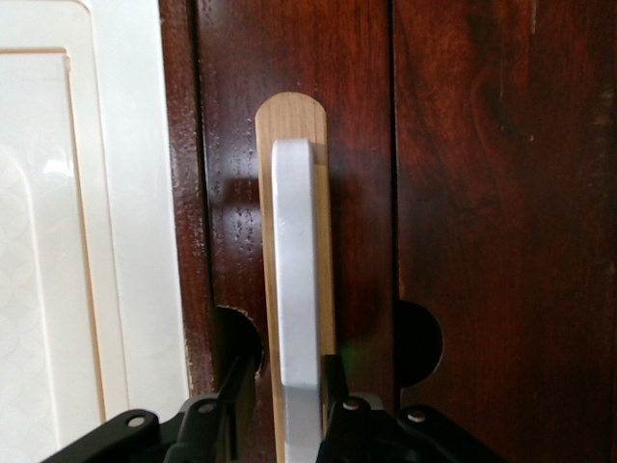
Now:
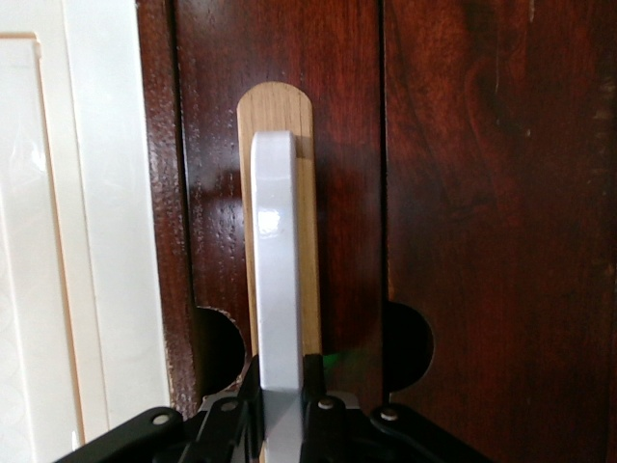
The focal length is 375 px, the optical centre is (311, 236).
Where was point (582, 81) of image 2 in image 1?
[582, 89]
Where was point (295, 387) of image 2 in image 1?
[314, 383]
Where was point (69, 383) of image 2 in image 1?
[93, 380]
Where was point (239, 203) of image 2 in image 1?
[257, 207]
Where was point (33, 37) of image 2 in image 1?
[63, 51]
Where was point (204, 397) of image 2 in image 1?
hidden
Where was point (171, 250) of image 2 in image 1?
[191, 251]
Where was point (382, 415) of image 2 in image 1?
on the gripper
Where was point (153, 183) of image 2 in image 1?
[175, 188]
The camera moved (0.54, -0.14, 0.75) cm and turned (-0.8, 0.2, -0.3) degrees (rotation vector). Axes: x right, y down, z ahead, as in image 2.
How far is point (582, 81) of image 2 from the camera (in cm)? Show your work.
In image 1: (582, 89)
Lens distortion: small
Without the rotation = (582, 89) rotated by (0.8, -0.2, 0.3) degrees = (582, 85)
Shift in y = 85 − 81 = 4 px, too small to triangulate
Depth by eye ≈ 14.7 cm
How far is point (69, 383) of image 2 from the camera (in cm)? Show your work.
In image 1: (93, 380)
Lens distortion: small
Without the rotation = (93, 380) rotated by (0.8, -0.2, 0.3) degrees = (92, 373)
Shift in x = 92 − 69 = 23 px
Pixels from centre = 92 − 311 = -219 px
Depth = (focal length × move right − pixels from centre × move ahead) ÷ shift = (375 × 0.54 − (-219) × 0.75) ÷ 23 = (202.5 − (-164.25)) ÷ 23 = 366.75 ÷ 23 = 15.9 cm
